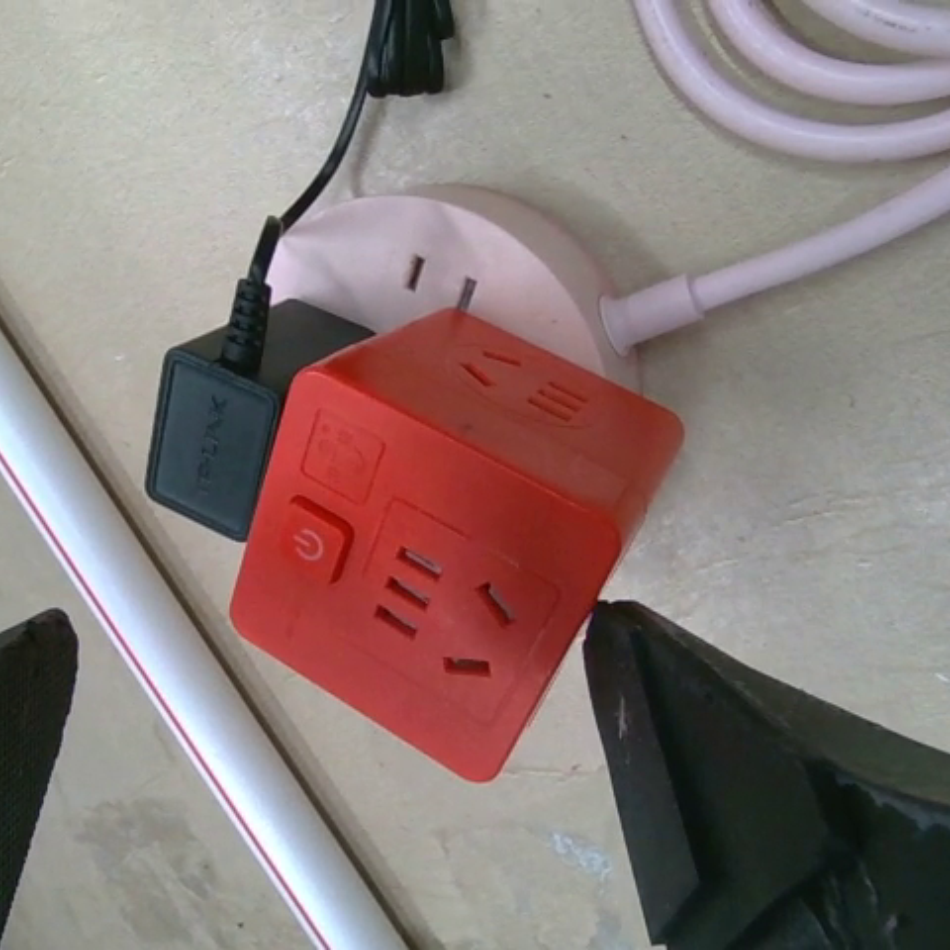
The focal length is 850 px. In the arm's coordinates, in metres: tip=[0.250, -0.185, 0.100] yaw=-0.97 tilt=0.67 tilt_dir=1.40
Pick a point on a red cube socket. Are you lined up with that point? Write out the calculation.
Red cube socket: pixel (472, 464)
Where the gripper would land if lowered vertically: (343, 621)
Offset right in the image ≈ 0.021 m
Offset up in the image ≈ 0.033 m
Image right, in the arm's axes = (cos(yaw), sin(yaw)) = (cos(-0.97), sin(-0.97)) = (0.565, -0.825)
Image up, in the arm's axes = (-sin(yaw), cos(yaw)) = (0.825, 0.565)
Move = offset right × image right + offset up × image up = 0.021 × (0.565, -0.825) + 0.033 × (0.825, 0.565) = (0.039, 0.001) m
New position = tip + move = (0.250, -0.185) + (0.039, 0.001) = (0.289, -0.184) m
Distance to move = √(0.039² + 0.001²) = 0.039 m
Lined up (within 0.02 m)? 0.039 ≥ 0.02, so no
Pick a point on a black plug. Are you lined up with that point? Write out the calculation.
Black plug: pixel (220, 396)
Where the gripper would land if lowered vertically: (343, 621)
Offset right in the image ≈ -0.032 m
Offset up in the image ≈ 0.033 m
Image right, in the arm's axes = (cos(yaw), sin(yaw)) = (cos(-0.97), sin(-0.97)) = (0.565, -0.825)
Image up, in the arm's axes = (-sin(yaw), cos(yaw)) = (0.825, 0.565)
Move = offset right × image right + offset up × image up = -0.032 × (0.565, -0.825) + 0.033 × (0.825, 0.565) = (0.009, 0.045) m
New position = tip + move = (0.250, -0.185) + (0.009, 0.045) = (0.259, -0.140) m
Distance to move = √(0.009² + 0.045²) = 0.046 m
Lined up (within 0.02 m)? 0.046 ≥ 0.02, so no
